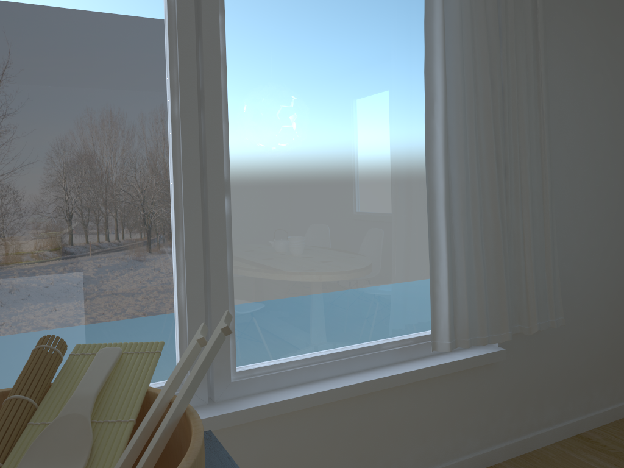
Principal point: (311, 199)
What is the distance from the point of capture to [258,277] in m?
2.07

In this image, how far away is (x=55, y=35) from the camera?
5.69ft

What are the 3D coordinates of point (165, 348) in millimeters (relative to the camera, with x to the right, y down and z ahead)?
(-517, 525, 1903)

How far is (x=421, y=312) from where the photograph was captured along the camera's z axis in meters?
2.43

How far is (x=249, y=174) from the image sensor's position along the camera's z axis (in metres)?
2.05

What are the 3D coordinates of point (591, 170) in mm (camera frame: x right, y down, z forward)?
(1467, -156, 2832)

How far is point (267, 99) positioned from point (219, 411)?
45.3 inches

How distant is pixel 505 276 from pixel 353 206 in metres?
0.74

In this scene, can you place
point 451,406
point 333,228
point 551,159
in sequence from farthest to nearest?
point 551,159 → point 451,406 → point 333,228

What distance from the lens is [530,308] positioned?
8.11ft

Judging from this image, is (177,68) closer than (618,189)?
Yes

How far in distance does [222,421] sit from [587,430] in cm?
205

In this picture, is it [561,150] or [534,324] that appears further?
[561,150]

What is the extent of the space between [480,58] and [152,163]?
4.79ft

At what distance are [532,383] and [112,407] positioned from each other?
2511 millimetres

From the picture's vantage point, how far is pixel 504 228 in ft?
7.81

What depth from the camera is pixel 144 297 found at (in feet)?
6.13

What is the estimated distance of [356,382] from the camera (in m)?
2.11

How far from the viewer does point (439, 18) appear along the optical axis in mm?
2270

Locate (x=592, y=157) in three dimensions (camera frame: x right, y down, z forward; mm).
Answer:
(1476, -223, 2836)

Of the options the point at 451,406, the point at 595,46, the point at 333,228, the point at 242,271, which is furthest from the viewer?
the point at 595,46

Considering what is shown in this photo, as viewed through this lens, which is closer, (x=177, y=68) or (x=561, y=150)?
(x=177, y=68)

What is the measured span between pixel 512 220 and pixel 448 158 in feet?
1.45
